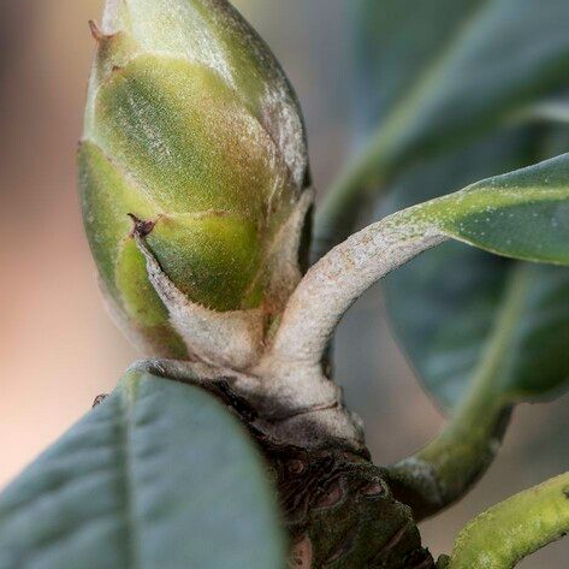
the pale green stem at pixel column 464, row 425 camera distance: 5.1 in
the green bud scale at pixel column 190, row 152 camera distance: 4.2 in
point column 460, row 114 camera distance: 6.1 in
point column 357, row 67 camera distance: 6.5 in
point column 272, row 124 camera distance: 4.4 in
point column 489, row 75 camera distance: 6.2 in
